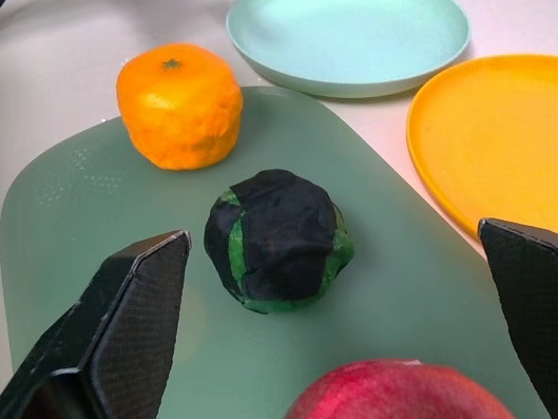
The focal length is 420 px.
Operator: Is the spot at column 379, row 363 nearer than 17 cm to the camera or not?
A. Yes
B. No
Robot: A. Yes
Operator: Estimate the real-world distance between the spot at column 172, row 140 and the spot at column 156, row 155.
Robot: 1.8 cm
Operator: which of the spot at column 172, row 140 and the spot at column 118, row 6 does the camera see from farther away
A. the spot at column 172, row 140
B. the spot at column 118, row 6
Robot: B. the spot at column 118, row 6
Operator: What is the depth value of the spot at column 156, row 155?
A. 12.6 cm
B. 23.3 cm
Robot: B. 23.3 cm
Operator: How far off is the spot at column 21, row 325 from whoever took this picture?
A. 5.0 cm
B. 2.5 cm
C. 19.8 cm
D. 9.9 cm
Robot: C. 19.8 cm
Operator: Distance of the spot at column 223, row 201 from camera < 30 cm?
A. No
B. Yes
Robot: B. Yes
